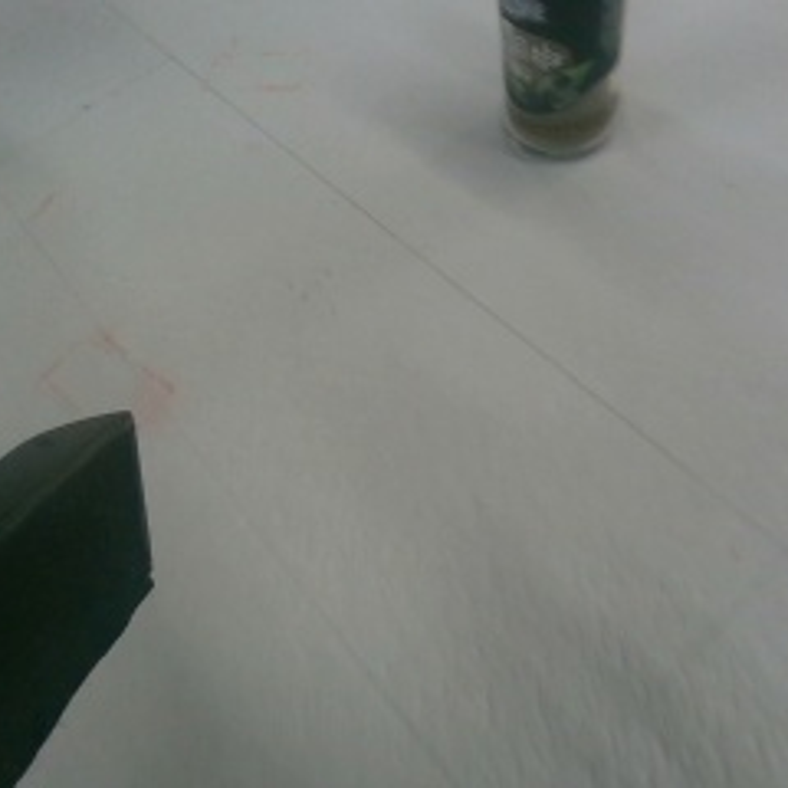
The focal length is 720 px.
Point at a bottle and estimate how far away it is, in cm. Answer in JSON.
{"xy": [563, 77], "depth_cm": 21.3}
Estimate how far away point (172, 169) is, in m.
0.269
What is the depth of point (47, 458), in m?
0.076
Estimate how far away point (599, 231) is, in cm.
22.5
